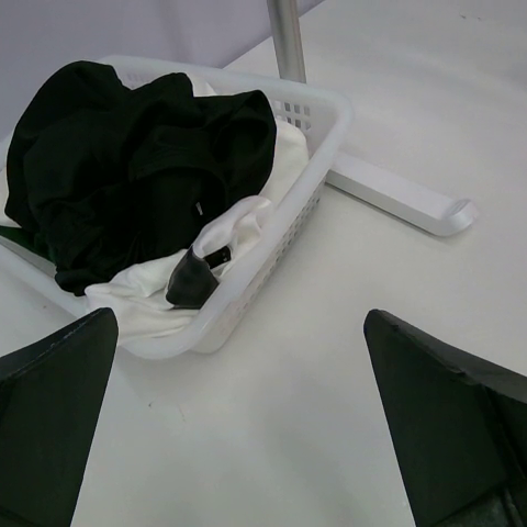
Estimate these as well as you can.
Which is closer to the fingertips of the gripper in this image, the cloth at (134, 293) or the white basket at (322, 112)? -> The cloth.
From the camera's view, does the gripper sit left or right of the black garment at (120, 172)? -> Right.
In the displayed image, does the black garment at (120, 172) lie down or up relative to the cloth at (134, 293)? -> Up.
